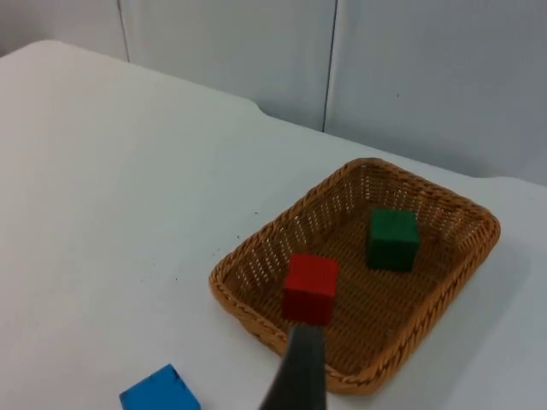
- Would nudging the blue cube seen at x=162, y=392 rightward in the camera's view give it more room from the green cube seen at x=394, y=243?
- No
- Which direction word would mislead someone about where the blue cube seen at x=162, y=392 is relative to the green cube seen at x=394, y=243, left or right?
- Right
